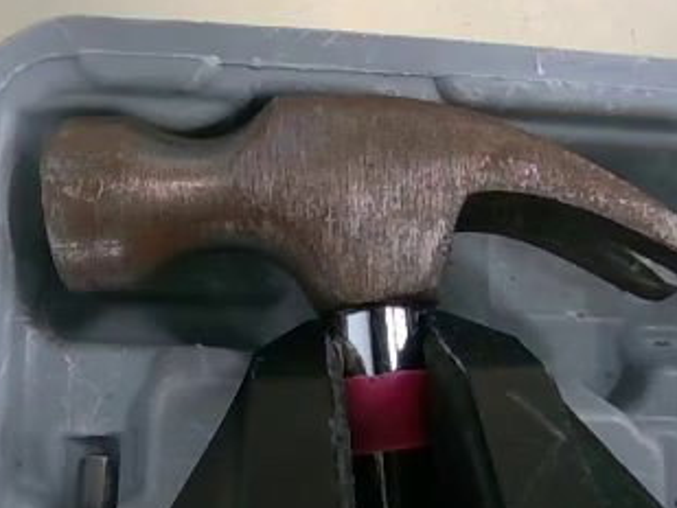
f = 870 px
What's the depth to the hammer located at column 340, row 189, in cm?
Depth: 9 centimetres.
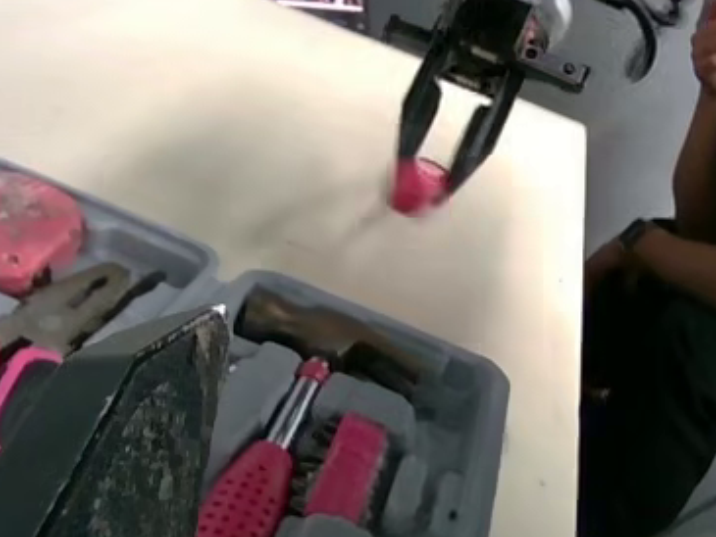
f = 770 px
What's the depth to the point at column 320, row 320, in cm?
Depth: 30 centimetres.
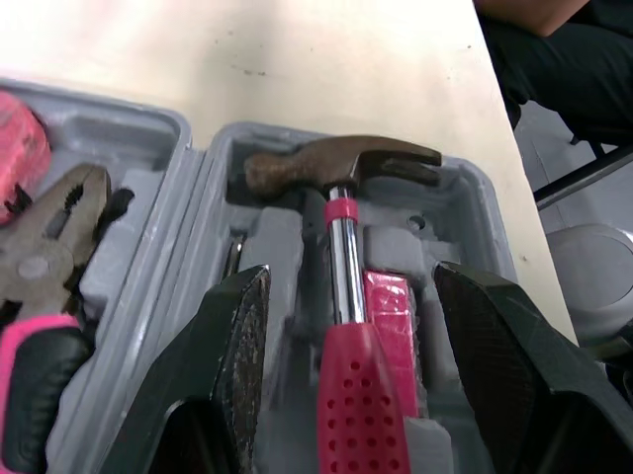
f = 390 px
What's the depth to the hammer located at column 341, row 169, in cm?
Depth: 14 centimetres.
